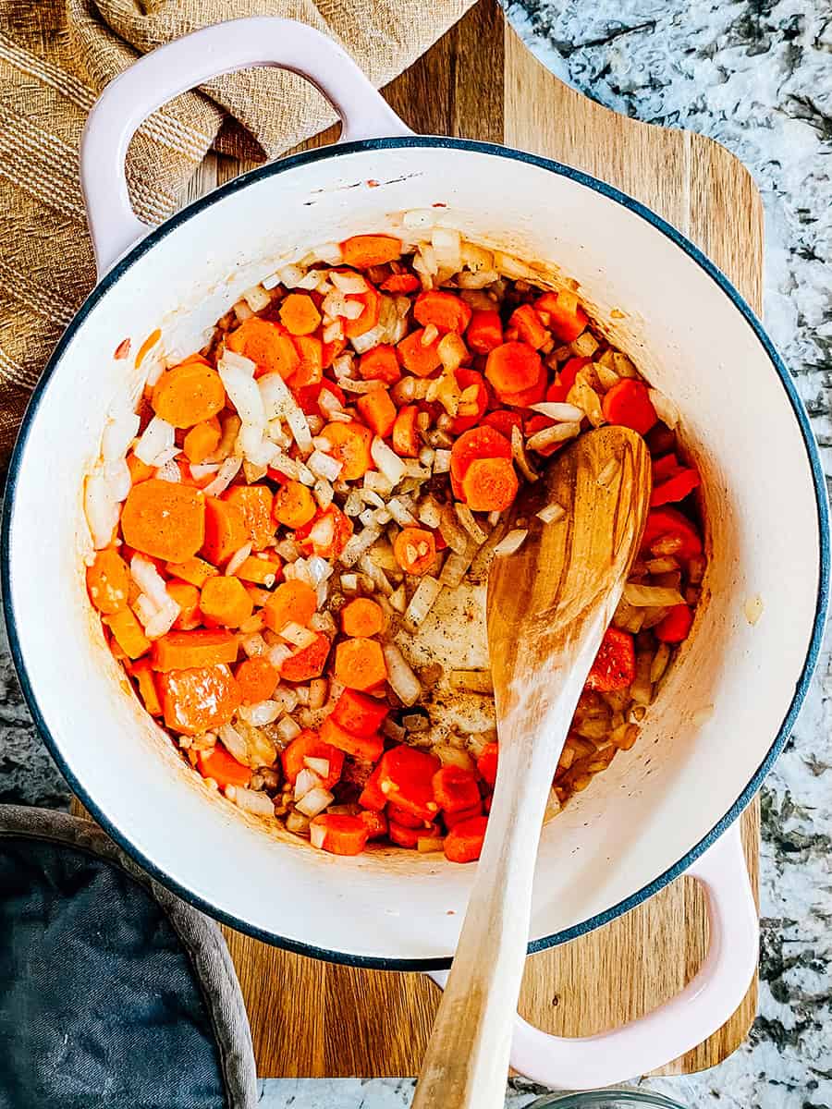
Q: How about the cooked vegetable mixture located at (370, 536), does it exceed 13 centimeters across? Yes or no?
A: yes
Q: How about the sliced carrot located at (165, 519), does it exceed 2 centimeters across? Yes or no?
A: yes
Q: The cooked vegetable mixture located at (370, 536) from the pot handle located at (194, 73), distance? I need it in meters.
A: approx. 0.183 meters
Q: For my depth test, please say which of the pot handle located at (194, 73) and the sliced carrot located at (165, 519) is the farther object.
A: the sliced carrot
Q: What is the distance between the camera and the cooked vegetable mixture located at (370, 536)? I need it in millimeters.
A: approx. 601 millimeters
